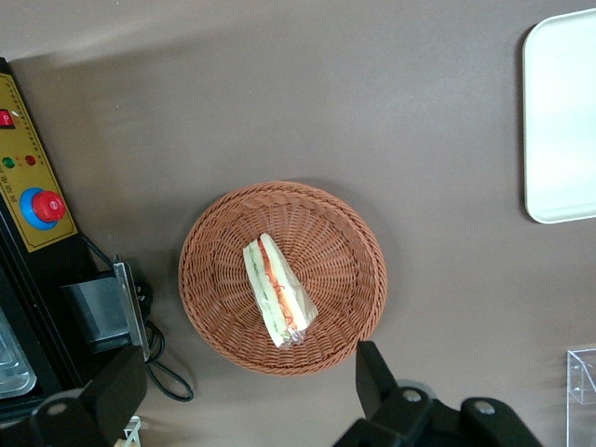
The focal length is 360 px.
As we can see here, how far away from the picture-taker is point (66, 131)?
519 millimetres

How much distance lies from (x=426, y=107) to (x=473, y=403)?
45.4 centimetres

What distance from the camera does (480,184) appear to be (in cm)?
50.8

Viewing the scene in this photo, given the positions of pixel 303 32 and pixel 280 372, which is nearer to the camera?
pixel 303 32

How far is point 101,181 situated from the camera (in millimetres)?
536

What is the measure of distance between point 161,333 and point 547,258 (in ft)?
2.00

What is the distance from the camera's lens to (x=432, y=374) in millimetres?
591

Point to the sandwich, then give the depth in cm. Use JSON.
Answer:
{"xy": [277, 289], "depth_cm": 46.7}

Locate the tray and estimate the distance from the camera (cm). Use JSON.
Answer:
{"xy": [560, 113], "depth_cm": 47.4}

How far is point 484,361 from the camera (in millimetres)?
579

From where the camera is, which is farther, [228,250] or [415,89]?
[228,250]

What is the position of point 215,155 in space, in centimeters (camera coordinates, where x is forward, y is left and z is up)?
(51.7, 12.2, 10.5)

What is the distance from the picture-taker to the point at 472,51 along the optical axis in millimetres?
464

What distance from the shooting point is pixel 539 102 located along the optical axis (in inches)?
18.60

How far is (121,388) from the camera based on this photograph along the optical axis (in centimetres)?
12.1

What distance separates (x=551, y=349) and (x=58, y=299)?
73.5 cm

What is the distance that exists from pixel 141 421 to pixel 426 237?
23.42 inches

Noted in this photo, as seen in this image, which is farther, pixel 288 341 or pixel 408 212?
pixel 408 212

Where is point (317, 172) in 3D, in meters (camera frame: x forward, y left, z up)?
(0.516, -0.024, 0.079)

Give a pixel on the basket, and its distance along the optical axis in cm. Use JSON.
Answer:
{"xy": [218, 269], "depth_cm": 55.0}
